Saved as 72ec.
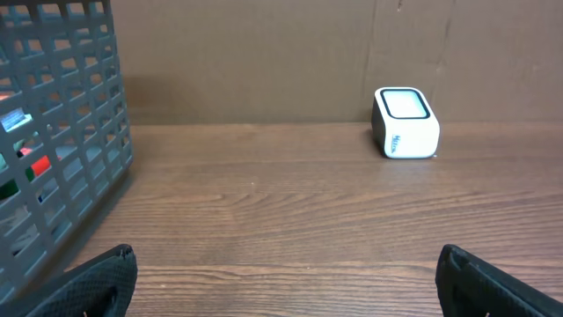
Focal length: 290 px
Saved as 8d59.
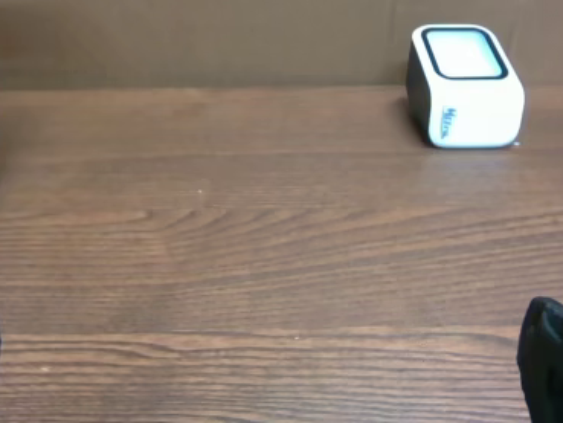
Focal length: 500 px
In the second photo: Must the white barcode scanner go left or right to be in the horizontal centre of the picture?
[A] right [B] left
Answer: [B] left
